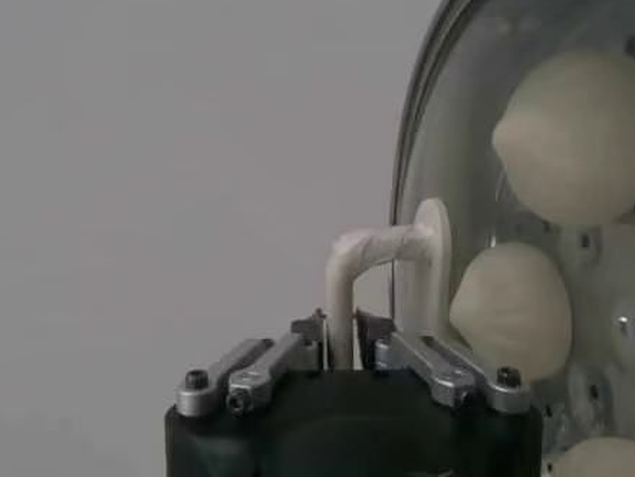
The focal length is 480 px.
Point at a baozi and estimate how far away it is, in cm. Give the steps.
Pixel: (581, 135)
Edges: (539, 216), (626, 58)
Apparent span = sqrt((626 - 539)^2 + (216 - 58)^2) = 180 px
True span ≈ 7.7 cm
Distance from the camera = focal length * true span / apparent span = 480 * 7.7 / 180 = 20.5 cm
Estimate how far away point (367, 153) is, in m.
0.508
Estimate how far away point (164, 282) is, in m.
0.470
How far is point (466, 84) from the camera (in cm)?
26.3
